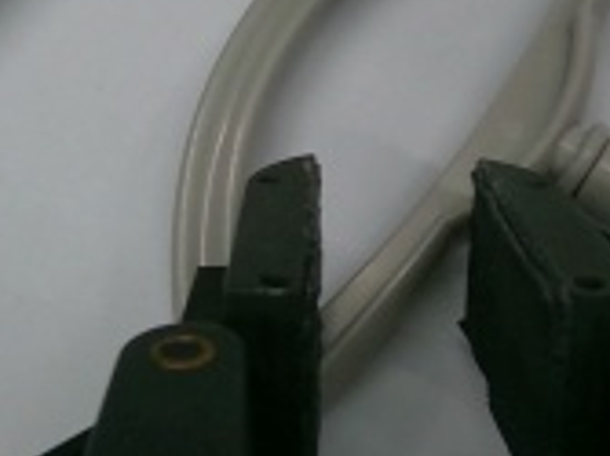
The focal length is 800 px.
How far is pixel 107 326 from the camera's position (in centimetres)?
11.9

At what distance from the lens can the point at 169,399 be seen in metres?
0.06

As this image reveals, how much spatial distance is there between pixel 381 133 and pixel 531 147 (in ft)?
0.10

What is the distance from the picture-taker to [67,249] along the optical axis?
0.406 ft

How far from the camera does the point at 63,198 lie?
126mm

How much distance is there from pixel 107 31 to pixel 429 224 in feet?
0.23

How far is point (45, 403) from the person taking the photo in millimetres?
117

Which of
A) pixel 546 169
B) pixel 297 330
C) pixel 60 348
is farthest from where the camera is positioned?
pixel 60 348

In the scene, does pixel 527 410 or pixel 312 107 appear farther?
pixel 312 107

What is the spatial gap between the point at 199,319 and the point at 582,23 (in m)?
0.08

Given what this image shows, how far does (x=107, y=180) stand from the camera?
126 millimetres

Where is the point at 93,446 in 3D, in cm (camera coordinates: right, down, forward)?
(-1.5, 1.6, 5.8)

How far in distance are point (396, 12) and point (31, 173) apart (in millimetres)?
65

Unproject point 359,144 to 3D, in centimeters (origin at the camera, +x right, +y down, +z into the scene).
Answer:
(0.9, -1.3, 12.4)

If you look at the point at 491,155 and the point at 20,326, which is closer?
the point at 491,155

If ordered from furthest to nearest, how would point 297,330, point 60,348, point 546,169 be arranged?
point 60,348, point 546,169, point 297,330

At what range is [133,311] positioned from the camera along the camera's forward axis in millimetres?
119

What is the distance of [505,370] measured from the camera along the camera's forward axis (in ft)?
0.27

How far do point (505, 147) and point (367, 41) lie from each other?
0.04m

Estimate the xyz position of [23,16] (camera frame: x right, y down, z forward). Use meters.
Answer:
(-0.049, -0.037, 0.138)

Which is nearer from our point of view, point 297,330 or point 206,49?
point 297,330

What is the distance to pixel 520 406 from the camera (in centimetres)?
7.8
